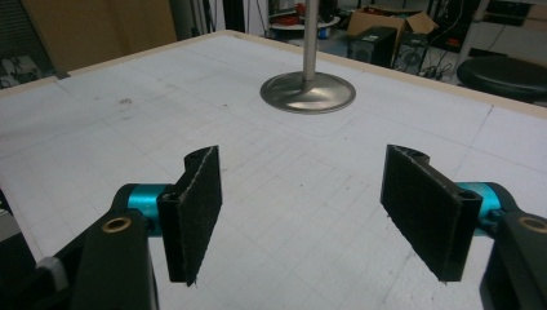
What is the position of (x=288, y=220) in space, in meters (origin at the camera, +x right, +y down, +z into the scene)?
(0.013, 0.056, 0.240)

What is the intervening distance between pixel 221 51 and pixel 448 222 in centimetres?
61.0

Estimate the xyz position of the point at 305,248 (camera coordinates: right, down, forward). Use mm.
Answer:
(25, 73, 218)

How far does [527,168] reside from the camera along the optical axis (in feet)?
0.94

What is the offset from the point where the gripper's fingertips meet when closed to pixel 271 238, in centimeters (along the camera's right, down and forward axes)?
(-1.0, 6.1, 11.4)

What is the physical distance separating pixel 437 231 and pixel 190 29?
2421 millimetres

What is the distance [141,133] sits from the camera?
35.3 cm

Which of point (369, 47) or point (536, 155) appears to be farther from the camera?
point (369, 47)

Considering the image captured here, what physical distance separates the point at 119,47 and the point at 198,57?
1401 millimetres

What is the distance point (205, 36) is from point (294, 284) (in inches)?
26.10

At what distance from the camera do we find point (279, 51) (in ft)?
1.97

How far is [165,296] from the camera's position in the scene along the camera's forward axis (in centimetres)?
19.1

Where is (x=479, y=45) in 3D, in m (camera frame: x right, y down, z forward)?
(1.244, -0.656, 1.679)

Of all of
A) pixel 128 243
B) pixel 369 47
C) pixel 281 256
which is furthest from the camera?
pixel 369 47

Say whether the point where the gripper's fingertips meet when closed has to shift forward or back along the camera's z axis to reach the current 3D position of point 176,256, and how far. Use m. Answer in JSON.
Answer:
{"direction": "back", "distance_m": 0.043}

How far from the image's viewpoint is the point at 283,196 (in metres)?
0.26

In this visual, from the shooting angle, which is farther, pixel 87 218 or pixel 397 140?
pixel 397 140

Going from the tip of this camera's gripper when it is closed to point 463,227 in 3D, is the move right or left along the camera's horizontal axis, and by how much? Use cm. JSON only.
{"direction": "right", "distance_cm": 3.7}

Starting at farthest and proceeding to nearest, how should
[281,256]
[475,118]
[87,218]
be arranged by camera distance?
[475,118] → [87,218] → [281,256]

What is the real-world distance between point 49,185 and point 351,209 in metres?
0.30

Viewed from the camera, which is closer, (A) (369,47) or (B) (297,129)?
(B) (297,129)

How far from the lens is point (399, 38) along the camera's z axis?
1.90 m

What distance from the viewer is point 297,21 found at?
2848mm

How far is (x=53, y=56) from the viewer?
151.4 cm

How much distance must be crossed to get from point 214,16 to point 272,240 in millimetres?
1434

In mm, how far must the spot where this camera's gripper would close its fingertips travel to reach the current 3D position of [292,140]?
224

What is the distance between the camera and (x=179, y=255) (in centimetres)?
6.9
